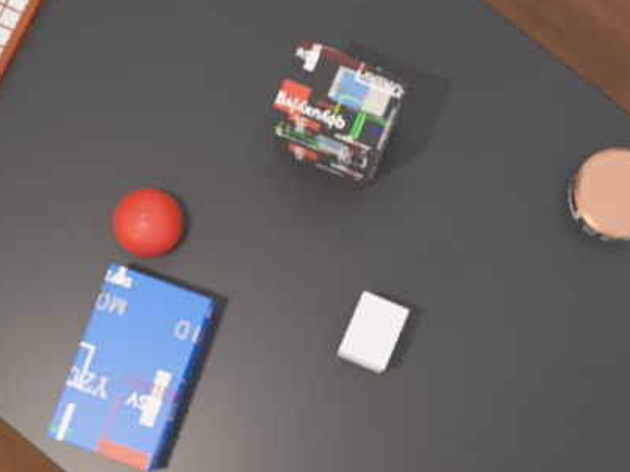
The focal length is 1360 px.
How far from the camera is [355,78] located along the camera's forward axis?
1.16 meters

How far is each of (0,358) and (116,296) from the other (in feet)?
0.47

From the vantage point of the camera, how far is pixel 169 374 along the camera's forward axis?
4.020 feet

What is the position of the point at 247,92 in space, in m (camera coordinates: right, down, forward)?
(-0.065, -0.139, 1.330)

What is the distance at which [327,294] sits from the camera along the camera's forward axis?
1302 mm

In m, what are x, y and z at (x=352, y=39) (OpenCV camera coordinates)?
(0.037, -0.192, 1.339)

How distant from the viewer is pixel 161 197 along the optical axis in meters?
1.26

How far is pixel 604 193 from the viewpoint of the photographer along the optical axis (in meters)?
1.28

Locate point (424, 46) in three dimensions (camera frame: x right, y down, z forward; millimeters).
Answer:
(107, -186, 1339)

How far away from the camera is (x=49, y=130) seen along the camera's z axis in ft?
4.33

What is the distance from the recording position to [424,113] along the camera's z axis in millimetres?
1329

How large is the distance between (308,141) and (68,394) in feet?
1.03

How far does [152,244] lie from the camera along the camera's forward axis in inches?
49.45

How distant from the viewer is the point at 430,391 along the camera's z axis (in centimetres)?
129.0
